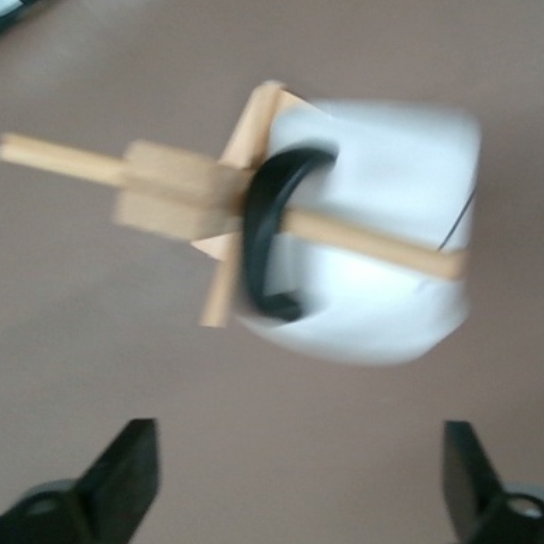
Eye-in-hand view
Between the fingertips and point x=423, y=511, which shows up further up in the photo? The fingertips
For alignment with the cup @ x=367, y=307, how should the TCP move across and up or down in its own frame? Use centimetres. 2.2 cm to the right; 3.6 cm up
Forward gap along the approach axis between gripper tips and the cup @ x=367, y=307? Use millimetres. Approx. 49 mm
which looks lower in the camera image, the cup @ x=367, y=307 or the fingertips The fingertips
